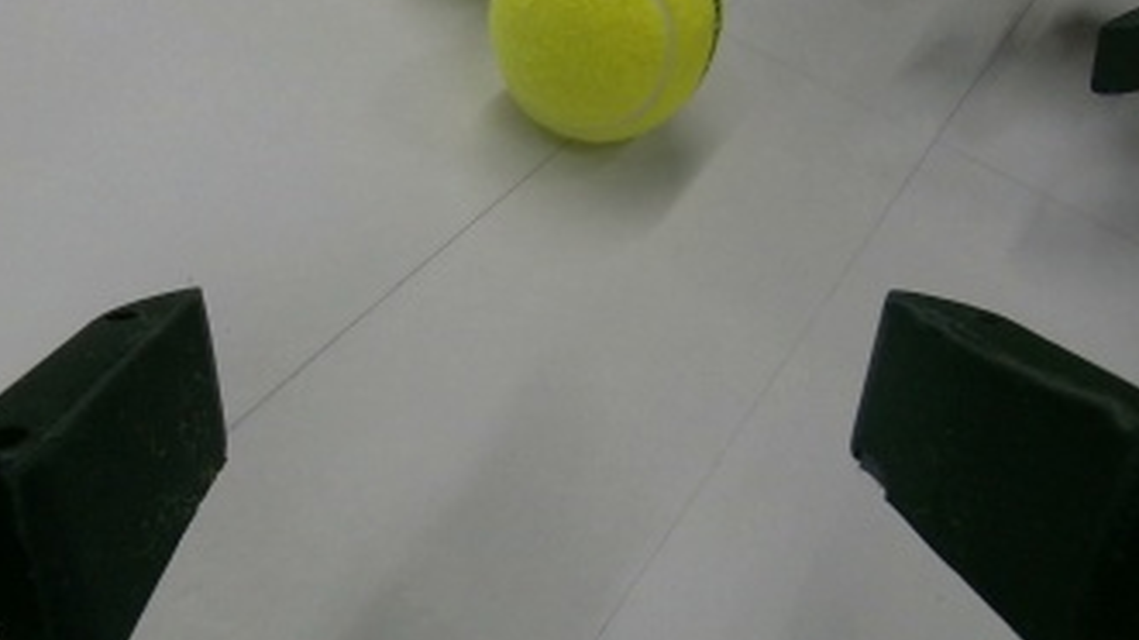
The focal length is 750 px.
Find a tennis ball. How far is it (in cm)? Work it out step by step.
Pixel: (600, 39)
Edges: (500, 60), (710, 60)
Apparent size = 710 - 500 = 210 px
Actual size ≈ 5.8 cm
Depth = focal length * actual size / apparent size = 750 * 5.8 / 210 = 20.7 cm
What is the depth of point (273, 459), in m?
0.167
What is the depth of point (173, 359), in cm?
8.6
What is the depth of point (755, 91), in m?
0.263
